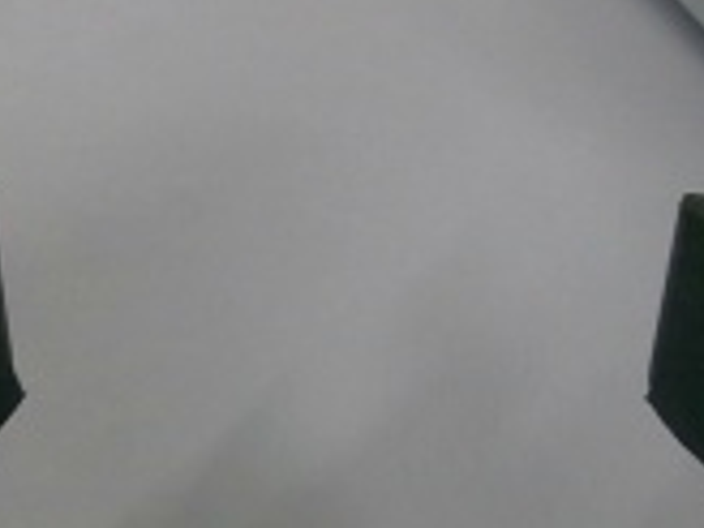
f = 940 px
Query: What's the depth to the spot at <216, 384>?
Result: About 14.8 cm.
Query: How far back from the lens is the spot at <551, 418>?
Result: Estimated at 15.1 cm.
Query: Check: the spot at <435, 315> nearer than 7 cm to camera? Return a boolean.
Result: False
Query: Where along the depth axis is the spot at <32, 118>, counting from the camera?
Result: That's 17.6 cm.
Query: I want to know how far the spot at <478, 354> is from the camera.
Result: That's 15.7 cm.
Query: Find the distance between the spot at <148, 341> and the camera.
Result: Approximately 15.1 cm.
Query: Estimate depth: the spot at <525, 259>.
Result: I'd estimate 17.0 cm.
